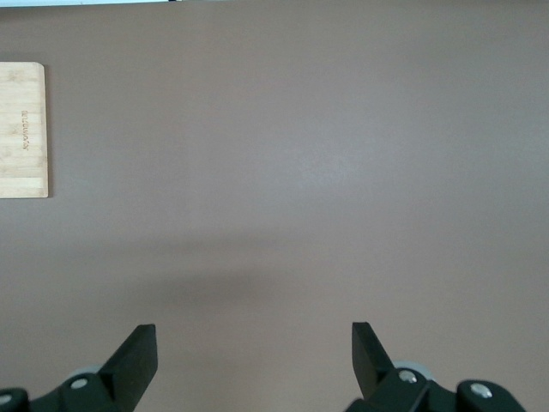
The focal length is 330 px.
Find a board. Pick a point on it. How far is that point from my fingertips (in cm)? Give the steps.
Where the fingertips would meet: at (254, 328), depth: about 16.4 cm
Board: at (23, 139), depth: about 58.4 cm
Ahead = object depth - fingertip depth = 58.4 - 16.4 = 42.0 cm
Right of the fingertips: about -43.9 cm
Down from the fingertips: about -18.0 cm
Distance = sqrt(ahead^2 + right^2 + down^2) = sqrt(42.0^2 + (-43.9)^2 + (-18.0)^2) = 63.4 cm
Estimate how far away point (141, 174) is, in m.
0.605
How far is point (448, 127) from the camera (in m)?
0.601
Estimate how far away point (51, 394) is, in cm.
10.2
